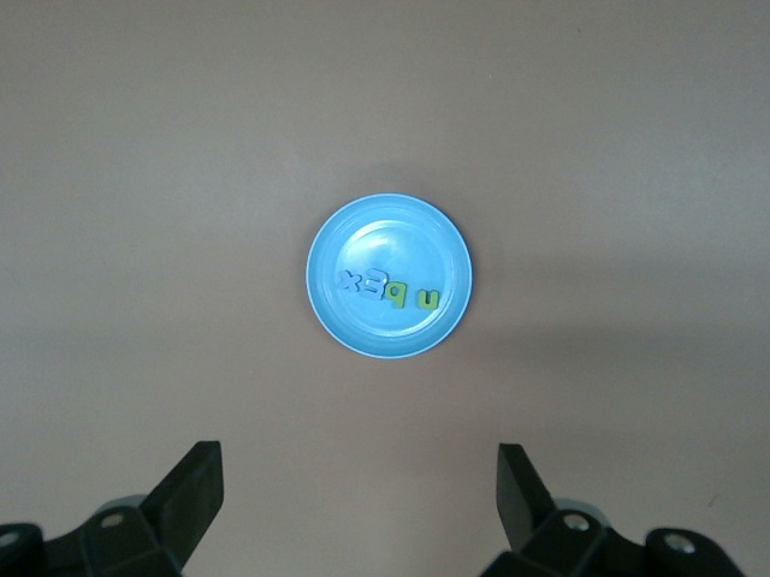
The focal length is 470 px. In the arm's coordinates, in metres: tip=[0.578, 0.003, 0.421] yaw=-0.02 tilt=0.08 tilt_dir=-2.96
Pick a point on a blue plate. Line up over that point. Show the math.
Blue plate: pixel (389, 261)
Where the gripper would land: (408, 307)
Error right in the picture ~ -0.022 m
Error up in the picture ~ 0.059 m
Picture right, in the arm's axes = (cos(yaw), sin(yaw)) = (cos(-0.02), sin(-0.02)) = (1.000, -0.020)
Picture up, in the arm's axes = (-sin(yaw), cos(yaw)) = (0.020, 1.000)
Move = error right * picture right + error up * picture up = -0.022 * (1.000, -0.020) + 0.059 * (0.020, 1.000) = (-0.021, 0.059) m
New position = tip + move = (0.578, 0.003) + (-0.021, 0.059) = (0.557, 0.062) m
Distance to move = sqrt((-0.021)**2 + 0.059**2) = 0.063 m
Already lined up (within 0.02 m)? 0.063 >= 0.02, so no
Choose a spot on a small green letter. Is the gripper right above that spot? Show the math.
Small green letter: pixel (394, 289)
Where the gripper would land: (408, 307)
Error right in the picture ~ -0.016 m
Error up in the picture ~ 0.025 m
Picture right, in the arm's axes = (cos(yaw), sin(yaw)) = (cos(-0.02), sin(-0.02)) = (1.000, -0.020)
Picture up, in the arm's axes = (-sin(yaw), cos(yaw)) = (0.020, 1.000)
Move = error right * picture right + error up * picture up = -0.016 * (1.000, -0.020) + 0.025 * (0.020, 1.000) = (-0.015, 0.025) m
New position = tip + move = (0.578, 0.003) + (-0.015, 0.025) = (0.563, 0.028) m
Distance to move = sqrt((-0.015)**2 + 0.025**2) = 0.029 m
Lined up (within 0.02 m)? 0.029 >= 0.02, so no
